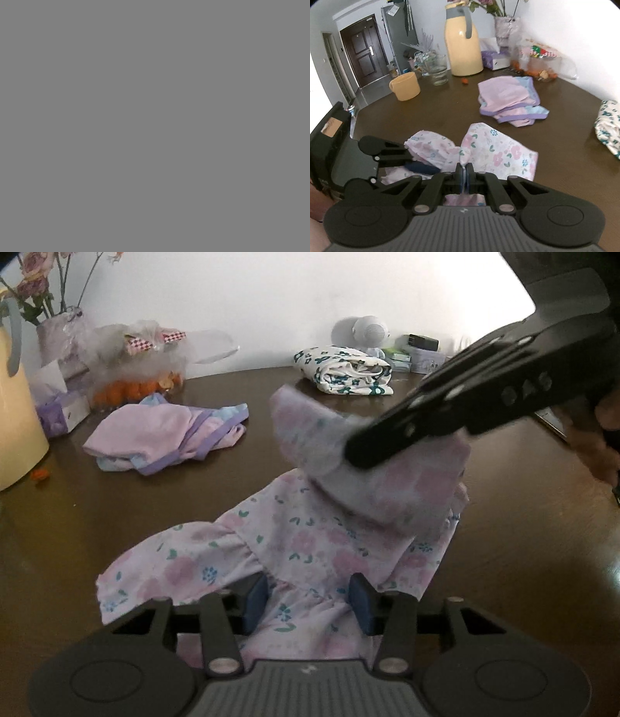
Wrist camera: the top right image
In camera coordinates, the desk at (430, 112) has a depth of 409 mm.
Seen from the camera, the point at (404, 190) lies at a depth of 71 mm.
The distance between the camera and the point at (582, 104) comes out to 337 mm.
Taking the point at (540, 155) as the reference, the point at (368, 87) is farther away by 3358 mm.
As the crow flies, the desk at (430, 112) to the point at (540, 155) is 309 mm.
